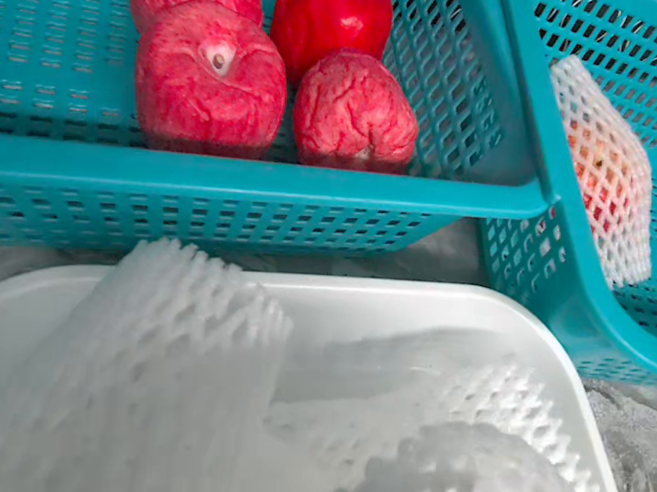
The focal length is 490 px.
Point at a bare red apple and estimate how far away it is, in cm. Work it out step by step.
Pixel: (211, 72)
Edge pixels: (136, 70), (285, 85)
Span in the image = √((285 − 136)² + (85 − 70)²) = 150 px
Actual span ≈ 6.5 cm
Depth = focal length × actual span / span in the image = 490 × 6.5 / 150 = 21.2 cm
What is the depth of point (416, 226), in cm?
23.1
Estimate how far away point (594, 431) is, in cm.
20.5
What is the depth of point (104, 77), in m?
0.270
